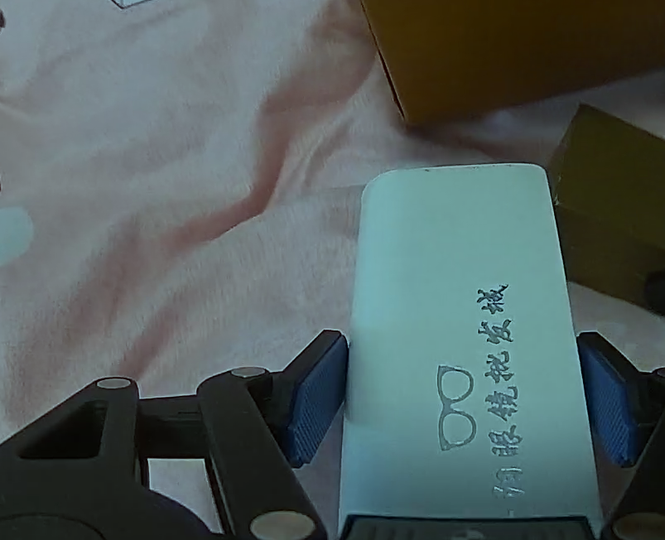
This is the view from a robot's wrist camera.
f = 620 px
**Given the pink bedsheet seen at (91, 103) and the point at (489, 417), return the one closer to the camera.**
the point at (489, 417)

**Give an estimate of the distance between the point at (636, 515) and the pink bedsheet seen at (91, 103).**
26.7 centimetres

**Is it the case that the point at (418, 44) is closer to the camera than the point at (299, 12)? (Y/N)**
Y

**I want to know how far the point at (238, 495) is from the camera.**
7.3 centimetres

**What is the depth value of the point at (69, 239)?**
23.1 centimetres

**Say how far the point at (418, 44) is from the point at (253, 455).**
12.9 centimetres

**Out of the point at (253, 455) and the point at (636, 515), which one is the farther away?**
the point at (253, 455)

